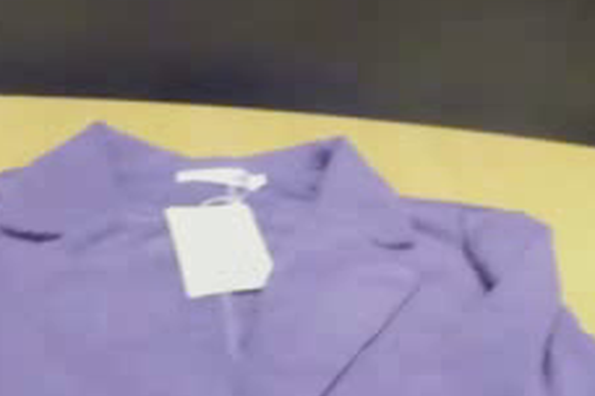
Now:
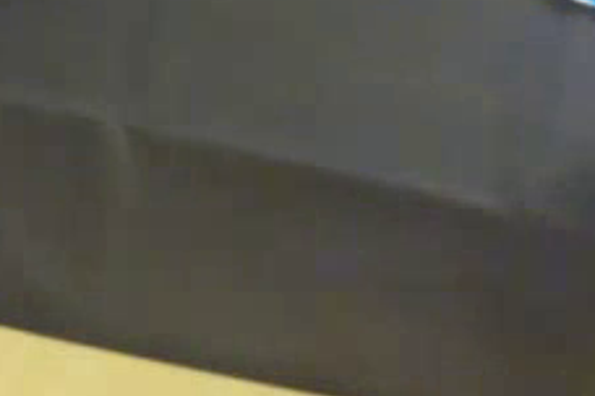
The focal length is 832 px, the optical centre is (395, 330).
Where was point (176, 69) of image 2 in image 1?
out of view
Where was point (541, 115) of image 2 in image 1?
out of view
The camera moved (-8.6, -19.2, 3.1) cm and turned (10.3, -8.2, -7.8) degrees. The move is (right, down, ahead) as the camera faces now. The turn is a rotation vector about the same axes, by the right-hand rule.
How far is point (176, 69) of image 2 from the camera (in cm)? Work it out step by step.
Same point in image 1: out of view, so can't triangulate
Depth: about 66.8 cm
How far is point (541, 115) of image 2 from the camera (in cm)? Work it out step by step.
Same point in image 1: out of view, so can't triangulate
Depth: about 65.1 cm
